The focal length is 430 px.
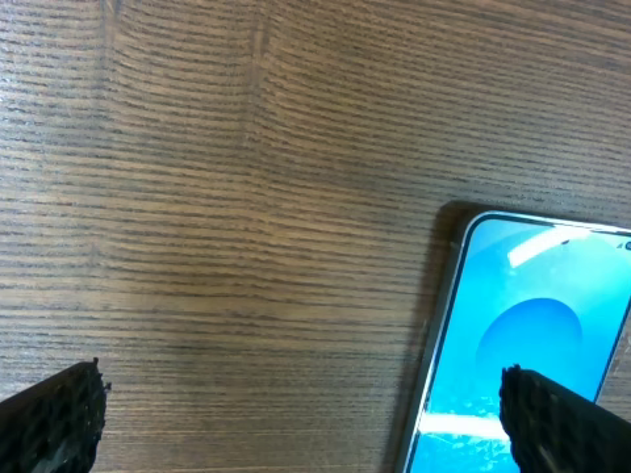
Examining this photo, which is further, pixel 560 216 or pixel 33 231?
pixel 560 216

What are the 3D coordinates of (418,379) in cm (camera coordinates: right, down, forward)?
(3.6, 4.9, 14.7)

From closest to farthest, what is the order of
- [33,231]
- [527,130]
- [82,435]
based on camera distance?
[82,435], [33,231], [527,130]

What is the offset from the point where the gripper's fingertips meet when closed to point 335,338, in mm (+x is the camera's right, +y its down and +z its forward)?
(8, -1, 42)

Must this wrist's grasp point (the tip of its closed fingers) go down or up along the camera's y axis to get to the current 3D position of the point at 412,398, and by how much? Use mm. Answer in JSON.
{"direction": "down", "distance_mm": 23}

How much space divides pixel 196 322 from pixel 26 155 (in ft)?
0.206

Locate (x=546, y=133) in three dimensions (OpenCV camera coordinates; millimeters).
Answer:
(73, -33, 135)

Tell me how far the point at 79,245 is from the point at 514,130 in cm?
13.2

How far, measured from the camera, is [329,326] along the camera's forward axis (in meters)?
0.136

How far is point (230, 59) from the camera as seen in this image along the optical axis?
111 mm

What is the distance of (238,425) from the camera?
0.138 m

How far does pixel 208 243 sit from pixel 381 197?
0.053m

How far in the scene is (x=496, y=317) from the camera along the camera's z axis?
0.457ft

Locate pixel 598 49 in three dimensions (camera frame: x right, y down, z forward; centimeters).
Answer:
(8.8, -5.8, 13.2)

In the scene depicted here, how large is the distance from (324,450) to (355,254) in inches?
2.80

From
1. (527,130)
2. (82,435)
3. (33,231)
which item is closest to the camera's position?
(82,435)

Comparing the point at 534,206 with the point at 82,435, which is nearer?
the point at 82,435

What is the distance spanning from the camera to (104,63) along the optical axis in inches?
4.14

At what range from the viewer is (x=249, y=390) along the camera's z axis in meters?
0.136

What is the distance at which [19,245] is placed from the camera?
0.364 feet

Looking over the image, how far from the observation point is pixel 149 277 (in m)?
0.120

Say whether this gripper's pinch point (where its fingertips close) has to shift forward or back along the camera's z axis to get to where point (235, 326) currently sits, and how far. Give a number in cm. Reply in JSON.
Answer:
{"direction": "forward", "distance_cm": 3.4}

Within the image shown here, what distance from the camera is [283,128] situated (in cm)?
11.8

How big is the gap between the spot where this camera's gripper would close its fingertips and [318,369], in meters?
0.045

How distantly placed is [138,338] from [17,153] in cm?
5.9

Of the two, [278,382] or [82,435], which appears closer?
[82,435]

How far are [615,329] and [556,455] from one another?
0.091 meters
